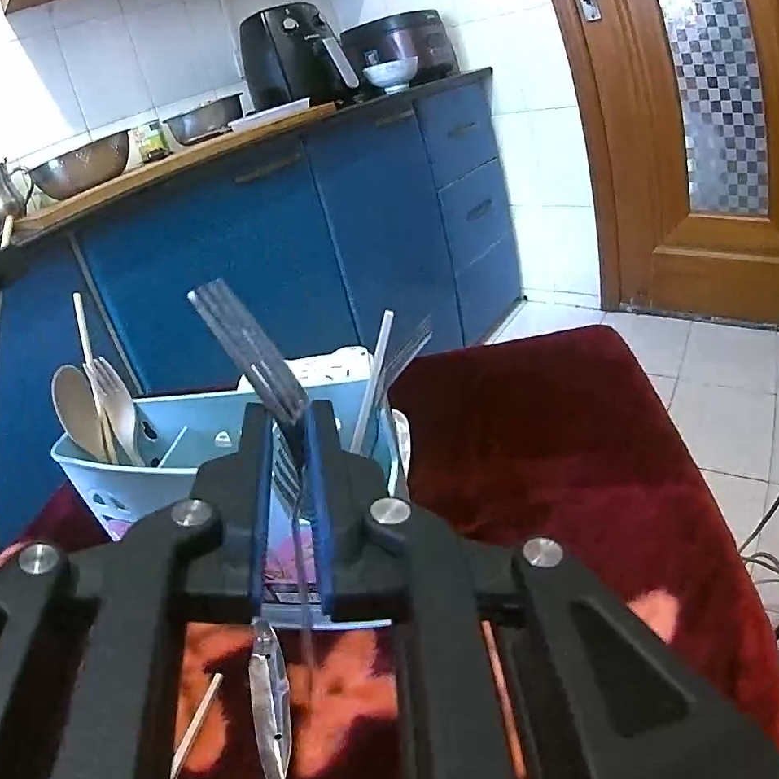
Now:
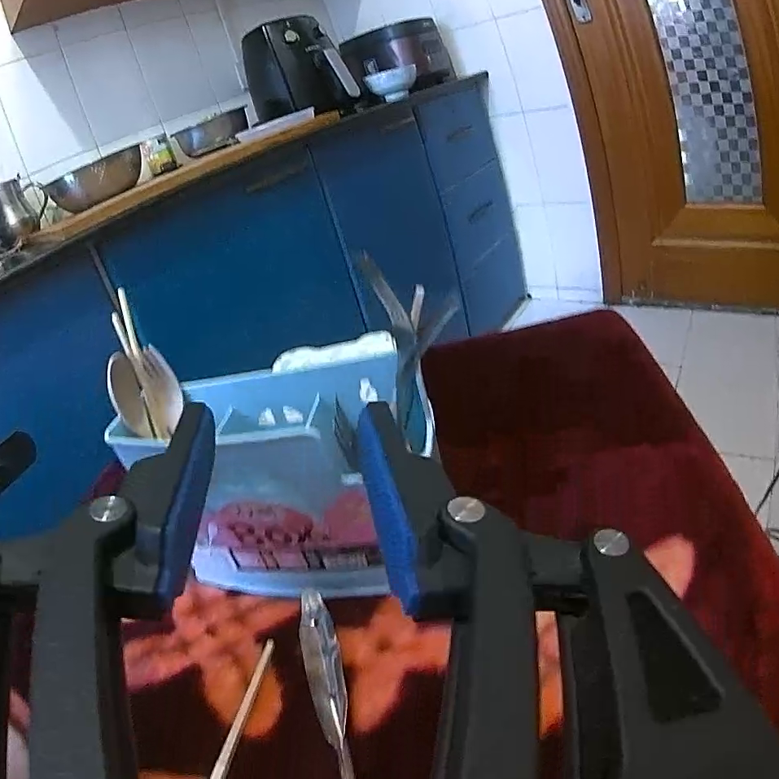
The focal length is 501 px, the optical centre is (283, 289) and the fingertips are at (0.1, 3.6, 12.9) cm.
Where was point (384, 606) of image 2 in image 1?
[341, 643]
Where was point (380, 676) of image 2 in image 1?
[330, 720]
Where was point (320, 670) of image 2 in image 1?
[266, 708]
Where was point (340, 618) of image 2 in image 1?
[293, 654]
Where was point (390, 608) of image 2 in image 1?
[346, 646]
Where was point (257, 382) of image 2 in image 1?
[218, 400]
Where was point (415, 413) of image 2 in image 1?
[381, 445]
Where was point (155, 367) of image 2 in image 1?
[108, 380]
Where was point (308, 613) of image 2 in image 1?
[260, 646]
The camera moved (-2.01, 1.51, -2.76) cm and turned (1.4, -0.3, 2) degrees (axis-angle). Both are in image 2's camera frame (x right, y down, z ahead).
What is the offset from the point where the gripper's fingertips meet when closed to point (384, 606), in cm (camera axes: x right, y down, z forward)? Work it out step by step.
In image 1: (341, 643)
Lens distortion: too large to triangulate
Depth by eye ≈ 25.8 cm
Right of the camera ≈ 6.2 cm
Down from the camera ≈ 19.4 cm
From the fingertips = (right, down, depth) - fingertips = (6.2, 19.4, 25.8) - (0.1, 3.6, 12.9) = (6.1, 15.8, 12.9) cm
If I closed now, would that point be between the fingertips? no
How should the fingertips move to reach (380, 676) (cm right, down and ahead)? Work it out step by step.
In image 1: (330, 720)
Lens distortion: too large to triangulate
Depth by eye ≈ 20.7 cm
Right of the camera ≈ 5.2 cm
Down from the camera ≈ 20.9 cm
From the fingertips = (right, down, depth) - fingertips = (5.2, 20.9, 20.7) - (0.1, 3.6, 12.9) = (5.1, 17.3, 7.8) cm
If I closed now, would that point be between the fingertips? no
